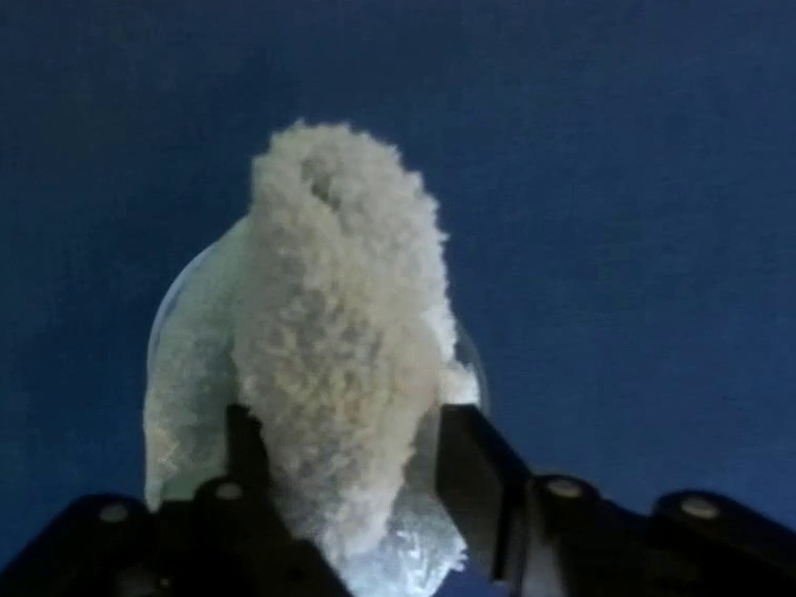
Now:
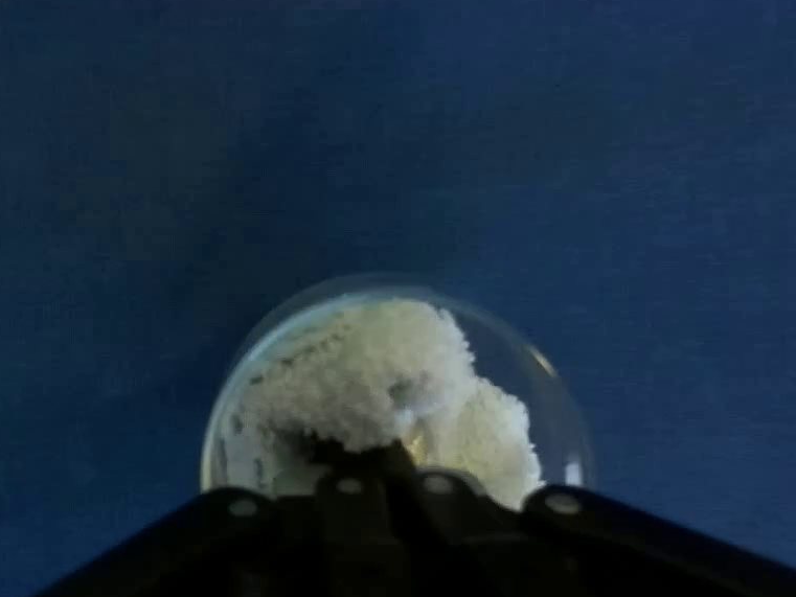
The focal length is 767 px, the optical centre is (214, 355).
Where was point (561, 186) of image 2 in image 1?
[427, 115]
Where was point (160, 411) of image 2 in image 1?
[86, 339]
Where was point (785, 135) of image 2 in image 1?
[610, 63]
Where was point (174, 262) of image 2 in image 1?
[89, 201]
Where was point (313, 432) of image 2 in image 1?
moved
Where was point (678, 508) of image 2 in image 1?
[540, 392]
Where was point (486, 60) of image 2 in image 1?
[357, 3]
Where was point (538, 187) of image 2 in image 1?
[408, 117]
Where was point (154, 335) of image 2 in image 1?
[75, 269]
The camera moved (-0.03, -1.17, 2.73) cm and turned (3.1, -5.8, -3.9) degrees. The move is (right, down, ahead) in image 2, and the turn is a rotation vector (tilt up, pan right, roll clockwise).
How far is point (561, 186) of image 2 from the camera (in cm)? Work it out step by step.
Match in image 1: (427, 115)
Lens distortion: small
Corrected for the turn = (427, 115) rotated by (-3.1, 5.8, 3.9) degrees = (524, 170)
Disparity in x = 524 - 561 = -37 px
Pixels from centre = 524 - 214 = 310 px
Depth = (focal length * move right - pixels from centre * move ahead) / disparity = (767 * (-0.03) - 310 * 2.73) / (-37) = (-23.01 - 846.3) / (-37) = -869.31 / (-37) = 23.5 cm
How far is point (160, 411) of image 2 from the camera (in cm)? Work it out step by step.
Match in image 1: (86, 339)
Lens distortion: small
Corrected for the turn = (86, 339) rotated by (-3.1, 5.8, 3.9) degrees = (165, 375)
Disparity in y = 375 - 411 = -36 px
Pixels from centre = 375 - 355 = 20 px
Depth = (focal length * move down - pixels from centre * move ahead) / disparity = (767 * (-1.17) - 20 * 2.73) / (-36) = (-897.39 - 54.6) / (-36) = -951.99 / (-36) = 26.4 cm
